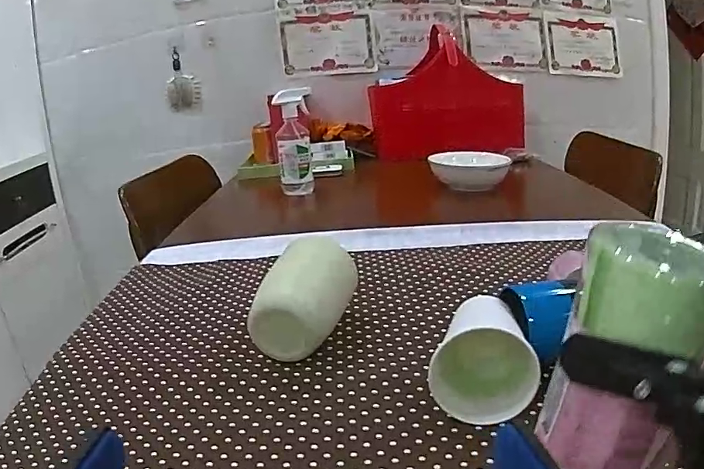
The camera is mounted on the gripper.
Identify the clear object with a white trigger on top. It is a spray bottle.
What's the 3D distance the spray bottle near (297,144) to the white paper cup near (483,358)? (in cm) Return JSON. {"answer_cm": 71.1}
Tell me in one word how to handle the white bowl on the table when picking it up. Gently
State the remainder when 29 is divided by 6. The remainder is 5.
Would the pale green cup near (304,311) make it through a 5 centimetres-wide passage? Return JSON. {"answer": false}
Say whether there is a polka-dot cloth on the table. Yes, there is.
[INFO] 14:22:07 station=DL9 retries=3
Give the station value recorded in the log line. DL9
